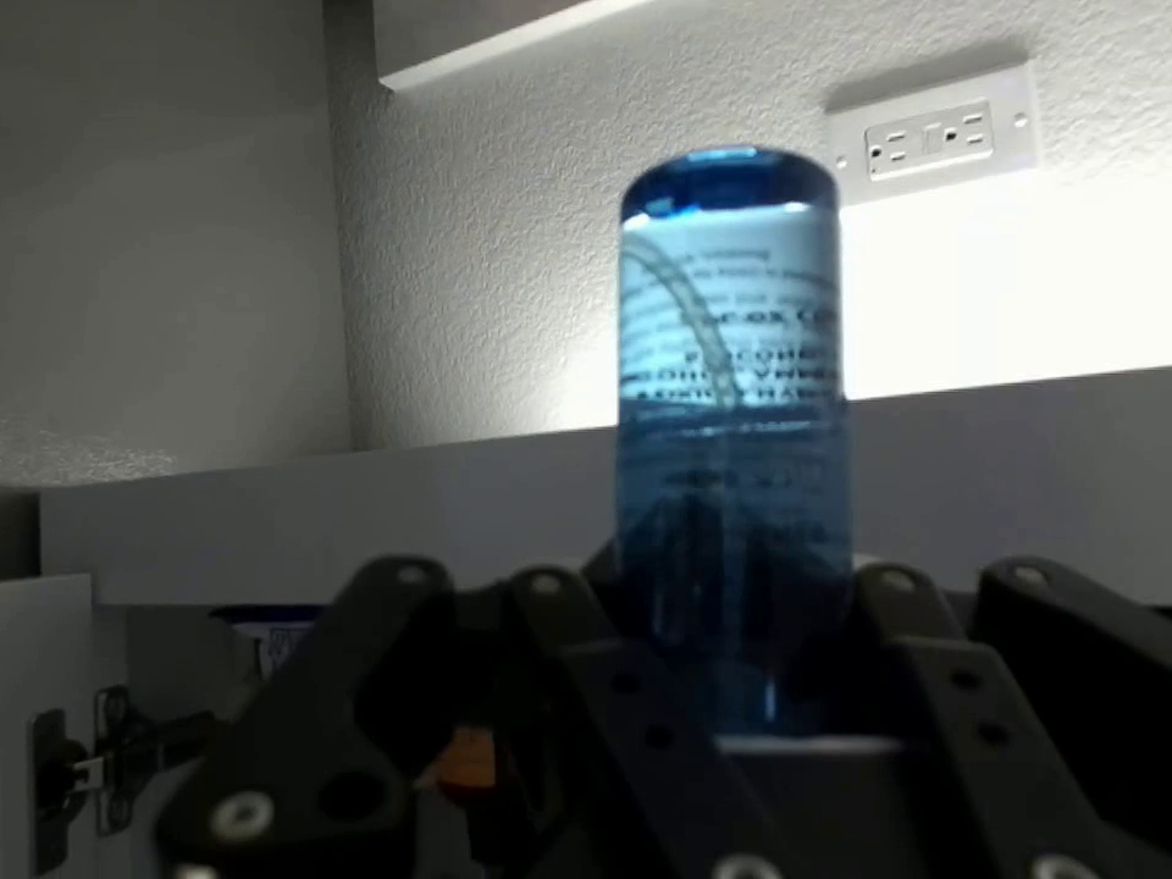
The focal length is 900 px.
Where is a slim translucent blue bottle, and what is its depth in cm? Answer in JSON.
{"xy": [734, 471], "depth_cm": 12.5}
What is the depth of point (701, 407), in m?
0.13
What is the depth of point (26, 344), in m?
0.46
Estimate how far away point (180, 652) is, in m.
0.46
